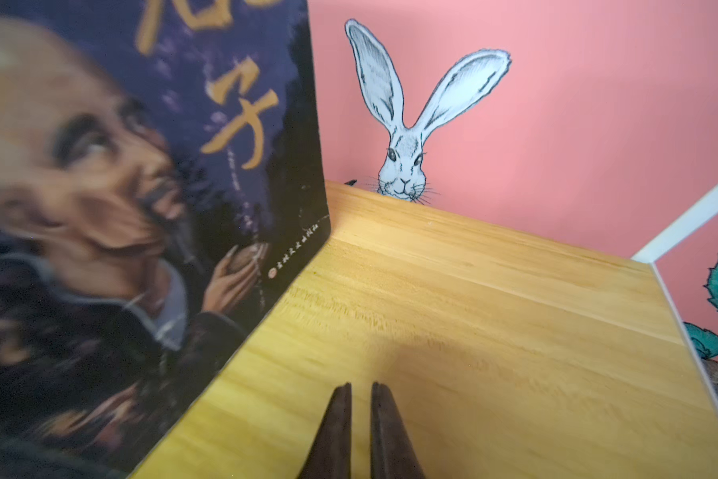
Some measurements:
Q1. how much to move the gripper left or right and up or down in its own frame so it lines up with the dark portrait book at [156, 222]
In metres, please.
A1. 0.063 left, then 0.056 up

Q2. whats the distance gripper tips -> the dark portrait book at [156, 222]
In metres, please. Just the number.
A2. 0.086

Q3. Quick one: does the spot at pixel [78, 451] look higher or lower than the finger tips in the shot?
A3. lower

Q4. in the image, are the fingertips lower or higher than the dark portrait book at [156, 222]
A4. lower

